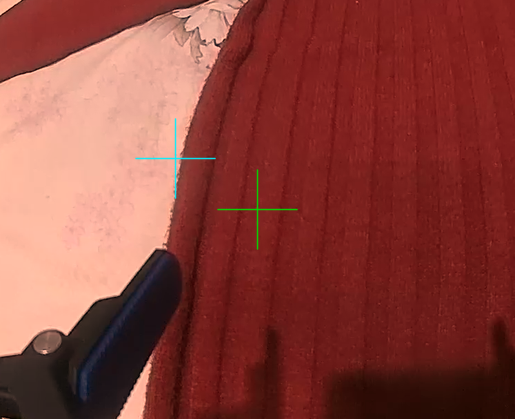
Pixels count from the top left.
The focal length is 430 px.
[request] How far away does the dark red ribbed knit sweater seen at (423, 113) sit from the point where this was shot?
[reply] 21.8 centimeters.
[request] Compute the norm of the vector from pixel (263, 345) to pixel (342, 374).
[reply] 4.0 centimeters.
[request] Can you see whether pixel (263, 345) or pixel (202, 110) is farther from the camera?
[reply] Pixel (202, 110).
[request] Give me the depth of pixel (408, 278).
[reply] 19.2 centimeters.
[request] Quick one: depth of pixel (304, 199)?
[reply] 21.8 centimeters.
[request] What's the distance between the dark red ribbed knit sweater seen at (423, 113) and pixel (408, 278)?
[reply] 9.3 centimeters.
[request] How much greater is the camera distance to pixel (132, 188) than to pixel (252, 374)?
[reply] 5.6 centimeters.
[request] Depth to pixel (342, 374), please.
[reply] 18.5 centimeters.
